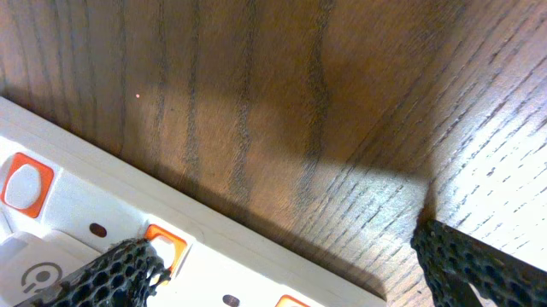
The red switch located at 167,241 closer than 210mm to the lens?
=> yes
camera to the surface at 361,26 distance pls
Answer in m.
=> around 0.070m
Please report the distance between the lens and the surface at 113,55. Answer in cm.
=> around 9.0cm
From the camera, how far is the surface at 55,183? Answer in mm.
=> around 95mm
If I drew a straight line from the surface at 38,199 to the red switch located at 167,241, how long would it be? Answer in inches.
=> around 1.9in
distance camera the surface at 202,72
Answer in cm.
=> around 8.5cm
